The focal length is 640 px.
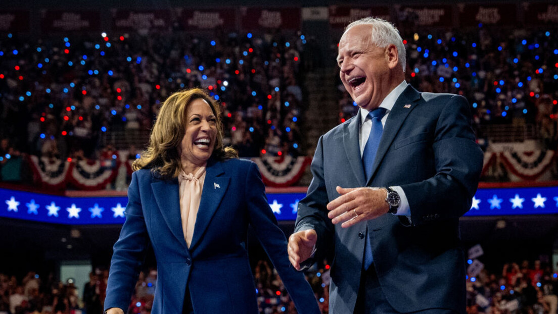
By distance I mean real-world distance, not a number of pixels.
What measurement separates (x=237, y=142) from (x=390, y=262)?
10406mm

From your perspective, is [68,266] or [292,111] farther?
[68,266]

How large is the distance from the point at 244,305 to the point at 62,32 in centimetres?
1728

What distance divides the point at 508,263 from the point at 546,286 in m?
4.69

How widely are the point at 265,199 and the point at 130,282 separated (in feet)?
2.30

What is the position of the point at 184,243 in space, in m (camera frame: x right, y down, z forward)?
(-0.40, 0.37, 2.69)

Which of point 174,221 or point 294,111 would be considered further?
point 294,111

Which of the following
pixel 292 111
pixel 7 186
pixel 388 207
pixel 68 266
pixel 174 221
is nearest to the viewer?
pixel 388 207

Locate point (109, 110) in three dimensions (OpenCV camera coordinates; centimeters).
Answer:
(-366, -101, 1370)

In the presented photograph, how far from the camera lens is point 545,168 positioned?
11789 millimetres

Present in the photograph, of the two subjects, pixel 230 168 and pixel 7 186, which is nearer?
pixel 230 168

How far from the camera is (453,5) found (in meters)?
18.2

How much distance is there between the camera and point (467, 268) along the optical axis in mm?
11438

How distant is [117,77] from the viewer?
48.2 feet

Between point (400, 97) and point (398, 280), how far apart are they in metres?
0.64

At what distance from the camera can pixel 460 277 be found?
1981 millimetres

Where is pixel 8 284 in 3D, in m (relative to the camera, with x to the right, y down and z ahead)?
(-4.70, 2.23, 11.04)

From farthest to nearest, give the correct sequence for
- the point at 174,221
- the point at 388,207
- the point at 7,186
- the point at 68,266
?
the point at 68,266 → the point at 7,186 → the point at 174,221 → the point at 388,207

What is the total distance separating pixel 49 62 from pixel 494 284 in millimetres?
11244

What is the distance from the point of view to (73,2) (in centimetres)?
1858

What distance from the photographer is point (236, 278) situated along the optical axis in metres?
2.73

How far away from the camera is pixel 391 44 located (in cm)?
226

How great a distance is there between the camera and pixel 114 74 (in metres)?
14.9
